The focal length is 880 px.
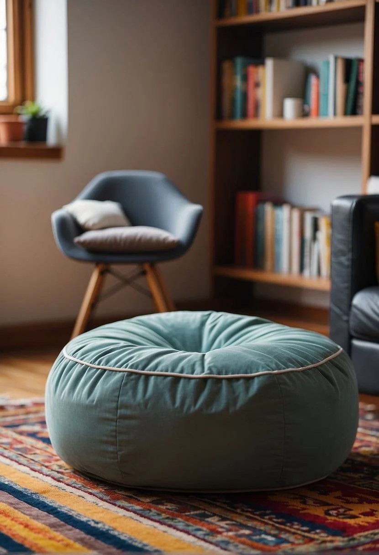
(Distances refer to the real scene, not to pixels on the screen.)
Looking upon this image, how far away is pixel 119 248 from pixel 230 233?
126cm

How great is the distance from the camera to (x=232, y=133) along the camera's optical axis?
4.73 meters

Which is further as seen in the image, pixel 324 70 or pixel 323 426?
pixel 324 70

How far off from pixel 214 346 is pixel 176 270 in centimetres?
235

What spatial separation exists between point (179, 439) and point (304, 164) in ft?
9.44

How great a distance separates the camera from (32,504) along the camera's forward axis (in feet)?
6.79

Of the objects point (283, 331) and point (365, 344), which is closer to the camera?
point (283, 331)

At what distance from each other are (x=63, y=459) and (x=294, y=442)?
0.62 metres

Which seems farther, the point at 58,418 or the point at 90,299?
the point at 90,299

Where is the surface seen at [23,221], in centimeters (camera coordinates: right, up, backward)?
(-79, 27, -419)

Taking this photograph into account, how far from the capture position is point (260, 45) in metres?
4.81

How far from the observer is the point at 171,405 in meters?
2.04

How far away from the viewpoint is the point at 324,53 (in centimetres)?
444

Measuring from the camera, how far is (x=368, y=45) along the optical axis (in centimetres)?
379

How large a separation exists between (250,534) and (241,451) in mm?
212

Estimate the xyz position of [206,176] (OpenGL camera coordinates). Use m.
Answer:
(0.09, 0.56, -4.88)

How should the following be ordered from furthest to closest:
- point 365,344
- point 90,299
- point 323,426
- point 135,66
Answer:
point 135,66 > point 90,299 > point 365,344 > point 323,426

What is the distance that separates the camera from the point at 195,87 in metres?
4.77

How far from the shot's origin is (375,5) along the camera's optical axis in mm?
3793

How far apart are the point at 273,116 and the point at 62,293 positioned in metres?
1.37

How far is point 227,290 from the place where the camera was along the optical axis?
4.91m

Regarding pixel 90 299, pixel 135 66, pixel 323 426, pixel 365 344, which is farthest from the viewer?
pixel 135 66

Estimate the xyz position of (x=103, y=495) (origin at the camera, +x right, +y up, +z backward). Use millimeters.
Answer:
(-208, -526, -2127)
